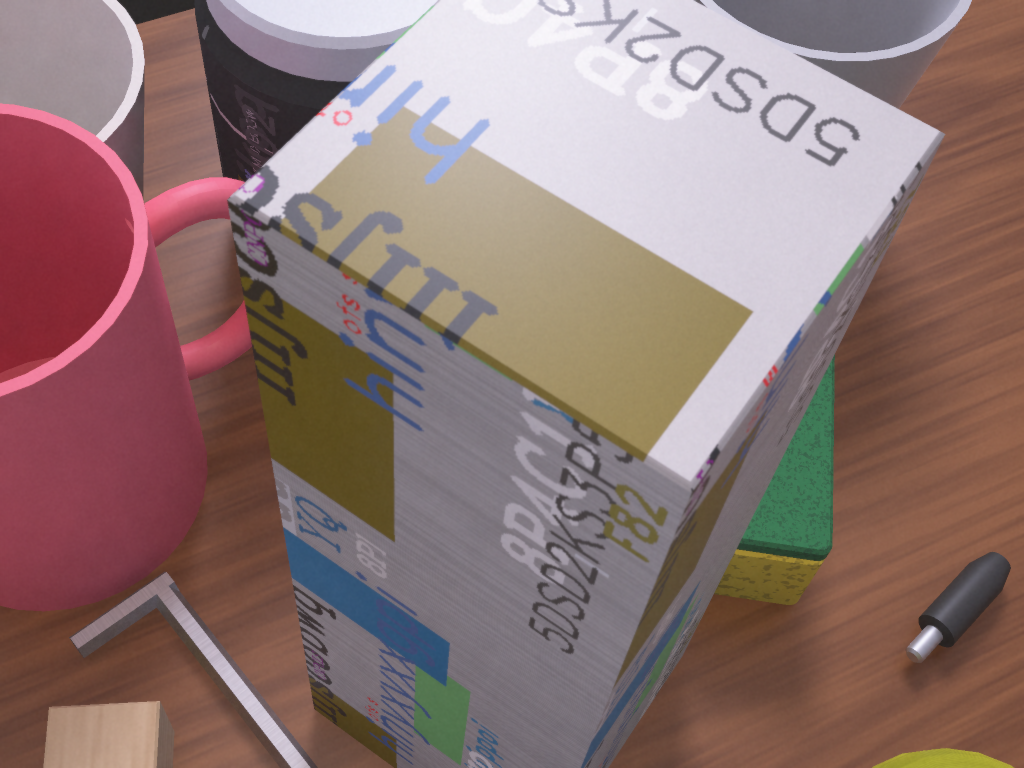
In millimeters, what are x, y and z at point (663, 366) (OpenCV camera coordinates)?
(19, -2, 173)

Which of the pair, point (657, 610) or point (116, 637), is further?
point (116, 637)

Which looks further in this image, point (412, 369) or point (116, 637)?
point (116, 637)

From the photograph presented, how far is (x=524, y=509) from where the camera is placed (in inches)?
7.74

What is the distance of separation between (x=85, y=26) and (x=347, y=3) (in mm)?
104

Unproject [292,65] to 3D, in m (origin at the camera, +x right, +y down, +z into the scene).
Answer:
(-0.053, -0.077, 0.338)

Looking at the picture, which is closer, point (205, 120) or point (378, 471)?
point (378, 471)

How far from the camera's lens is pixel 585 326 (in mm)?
175

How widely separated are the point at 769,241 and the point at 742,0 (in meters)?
0.290

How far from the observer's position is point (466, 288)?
177mm

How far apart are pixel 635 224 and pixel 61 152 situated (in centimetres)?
19.3

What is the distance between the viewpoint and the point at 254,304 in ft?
0.660

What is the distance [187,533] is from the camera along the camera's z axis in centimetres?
39.0

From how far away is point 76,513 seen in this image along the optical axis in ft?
1.100

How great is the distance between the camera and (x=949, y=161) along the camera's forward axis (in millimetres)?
480

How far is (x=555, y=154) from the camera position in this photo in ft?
0.620

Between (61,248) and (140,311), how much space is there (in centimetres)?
7.2
